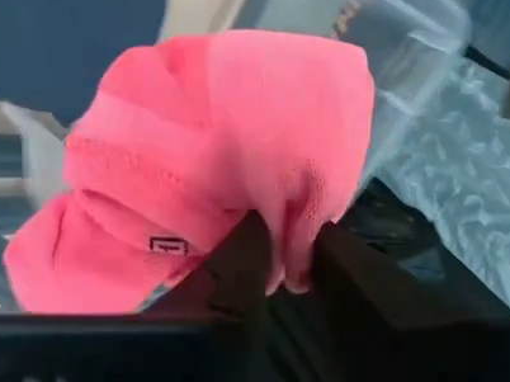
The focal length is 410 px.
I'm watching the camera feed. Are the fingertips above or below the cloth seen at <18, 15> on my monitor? Below.
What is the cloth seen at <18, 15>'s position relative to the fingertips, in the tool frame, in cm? 12.4 centimeters to the left, 5.2 centimeters up, 11.5 centimeters forward.
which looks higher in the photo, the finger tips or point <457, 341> The finger tips.
